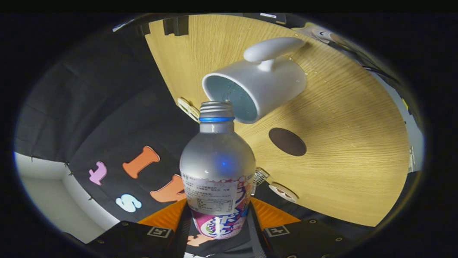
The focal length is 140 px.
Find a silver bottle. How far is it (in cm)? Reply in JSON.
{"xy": [217, 159], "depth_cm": 9.1}
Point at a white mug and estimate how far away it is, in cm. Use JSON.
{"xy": [263, 80], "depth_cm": 8.6}
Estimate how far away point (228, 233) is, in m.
0.115
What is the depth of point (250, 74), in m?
0.085
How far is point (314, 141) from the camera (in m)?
0.159
